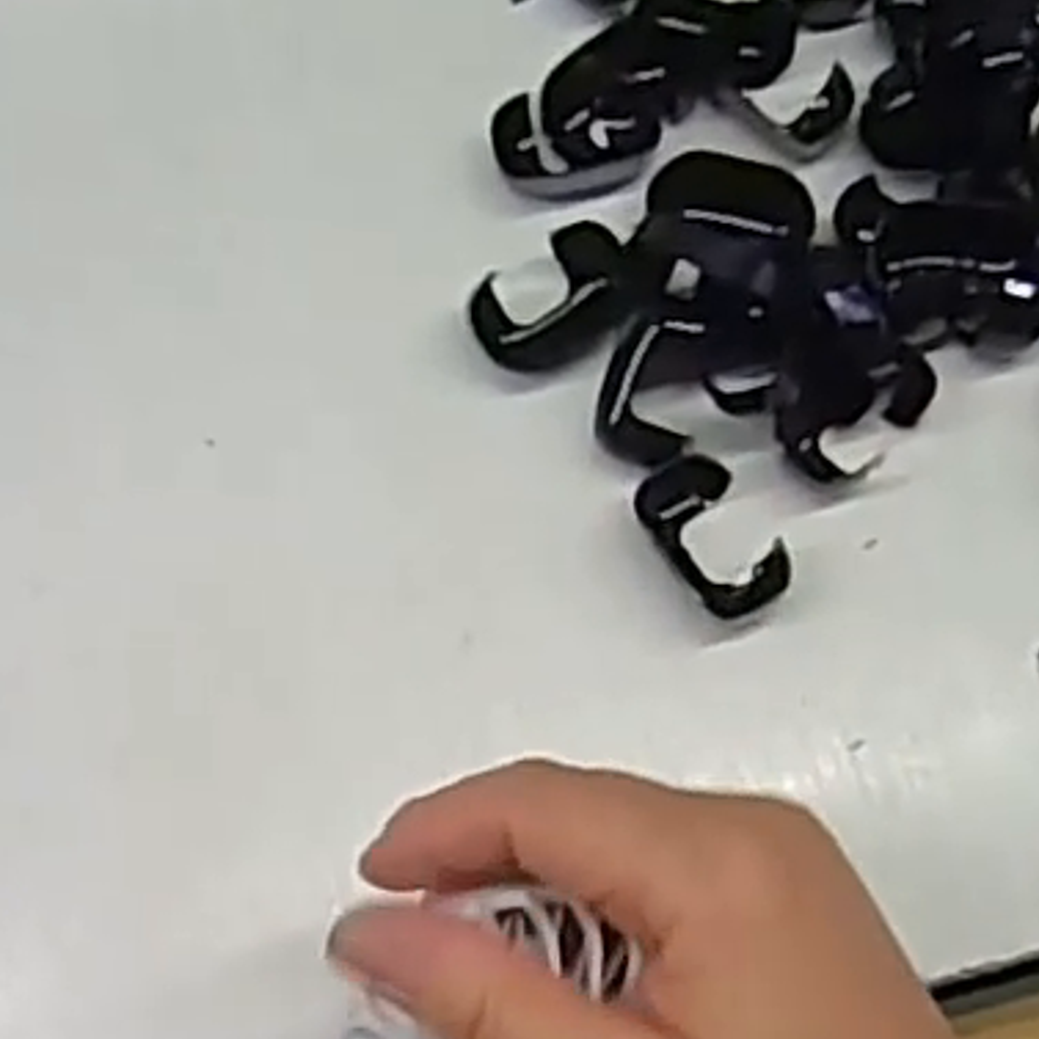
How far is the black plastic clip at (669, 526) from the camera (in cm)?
40.8
